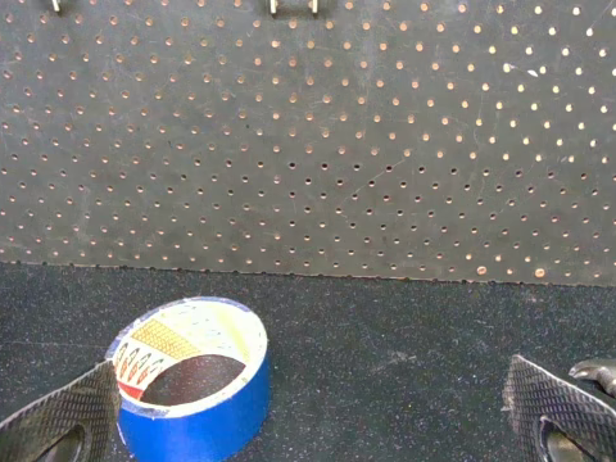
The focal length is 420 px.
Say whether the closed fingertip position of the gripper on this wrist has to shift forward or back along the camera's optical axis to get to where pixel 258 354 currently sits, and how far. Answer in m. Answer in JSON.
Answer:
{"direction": "forward", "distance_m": 0.140}

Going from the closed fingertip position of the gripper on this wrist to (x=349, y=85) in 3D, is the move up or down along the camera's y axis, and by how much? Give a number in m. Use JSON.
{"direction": "up", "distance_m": 0.137}

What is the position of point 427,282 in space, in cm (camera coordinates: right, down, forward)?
(10.6, 4.6, 37.1)

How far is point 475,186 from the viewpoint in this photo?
1.088ft

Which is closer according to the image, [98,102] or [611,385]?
[611,385]

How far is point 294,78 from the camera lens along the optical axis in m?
0.306

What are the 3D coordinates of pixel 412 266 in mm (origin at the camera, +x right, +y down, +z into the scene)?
(92, 31, 368)

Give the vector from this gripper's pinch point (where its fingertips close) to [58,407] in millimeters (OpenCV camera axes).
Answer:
(-46, 0, -24)

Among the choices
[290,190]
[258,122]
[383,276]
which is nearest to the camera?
[258,122]

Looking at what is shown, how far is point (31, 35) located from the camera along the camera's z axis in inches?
12.03

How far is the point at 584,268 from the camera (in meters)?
0.358

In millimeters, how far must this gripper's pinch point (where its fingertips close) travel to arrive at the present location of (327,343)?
215

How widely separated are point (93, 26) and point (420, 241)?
298 mm

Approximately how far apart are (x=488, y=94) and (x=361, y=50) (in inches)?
3.80

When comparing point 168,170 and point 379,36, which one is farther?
point 168,170

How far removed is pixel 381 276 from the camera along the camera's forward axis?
0.374m

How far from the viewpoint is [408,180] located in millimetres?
333

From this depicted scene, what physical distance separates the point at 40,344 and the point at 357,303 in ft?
0.790

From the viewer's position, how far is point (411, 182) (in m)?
0.334

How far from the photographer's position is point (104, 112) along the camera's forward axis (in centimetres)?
32.7

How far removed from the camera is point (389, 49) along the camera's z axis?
0.292 m

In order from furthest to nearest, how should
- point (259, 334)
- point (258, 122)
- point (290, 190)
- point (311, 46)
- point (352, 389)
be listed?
1. point (290, 190)
2. point (258, 122)
3. point (311, 46)
4. point (352, 389)
5. point (259, 334)

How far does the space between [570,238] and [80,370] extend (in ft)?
1.280

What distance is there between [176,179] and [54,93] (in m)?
0.110

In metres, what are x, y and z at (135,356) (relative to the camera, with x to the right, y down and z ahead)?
(-0.105, 0.076, 0.254)

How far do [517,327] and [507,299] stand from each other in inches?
1.34
